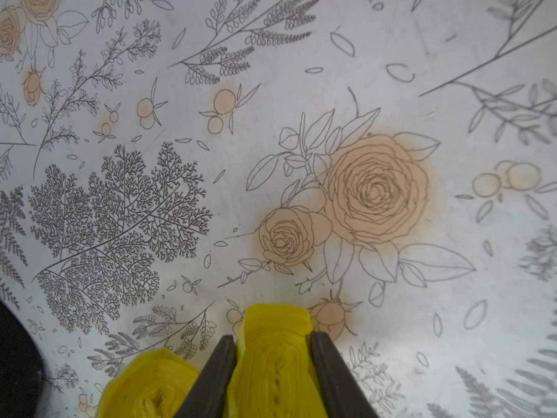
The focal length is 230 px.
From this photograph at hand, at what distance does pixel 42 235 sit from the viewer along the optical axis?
0.15 meters

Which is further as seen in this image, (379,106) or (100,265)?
(100,265)

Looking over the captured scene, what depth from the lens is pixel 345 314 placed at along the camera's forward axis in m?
0.10

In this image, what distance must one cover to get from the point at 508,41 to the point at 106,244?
202 mm

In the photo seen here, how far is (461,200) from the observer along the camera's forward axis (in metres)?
0.09

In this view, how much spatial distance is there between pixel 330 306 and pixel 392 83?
0.09 metres

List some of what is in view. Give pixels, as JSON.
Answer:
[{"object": "yellow roll", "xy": [276, 320]}]

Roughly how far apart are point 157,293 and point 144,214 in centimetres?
4.2

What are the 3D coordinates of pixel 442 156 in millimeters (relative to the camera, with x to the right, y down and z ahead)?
(60, -18, 88)

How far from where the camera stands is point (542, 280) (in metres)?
0.08

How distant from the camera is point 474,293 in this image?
3.52 inches

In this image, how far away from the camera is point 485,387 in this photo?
0.09 meters

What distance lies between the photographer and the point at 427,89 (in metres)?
0.09

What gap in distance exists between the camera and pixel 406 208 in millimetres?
93

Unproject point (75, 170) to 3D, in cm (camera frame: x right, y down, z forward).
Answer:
(-12.4, -2.2, 13.9)

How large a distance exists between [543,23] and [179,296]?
0.582 feet

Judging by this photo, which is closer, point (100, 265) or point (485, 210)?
point (485, 210)

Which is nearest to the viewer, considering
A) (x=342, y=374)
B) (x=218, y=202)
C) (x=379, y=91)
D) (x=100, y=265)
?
(x=342, y=374)
